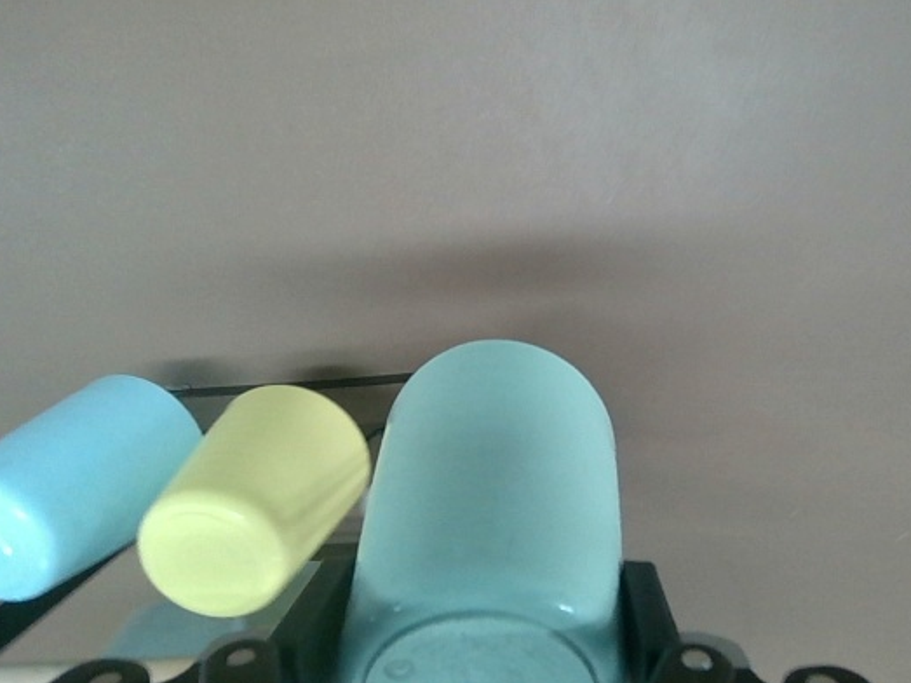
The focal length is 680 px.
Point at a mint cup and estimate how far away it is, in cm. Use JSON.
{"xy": [485, 521], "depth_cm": 12.8}
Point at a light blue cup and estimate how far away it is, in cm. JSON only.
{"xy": [72, 481], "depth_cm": 26.5}
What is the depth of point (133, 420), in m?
0.297
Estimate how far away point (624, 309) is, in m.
0.381
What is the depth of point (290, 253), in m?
0.379
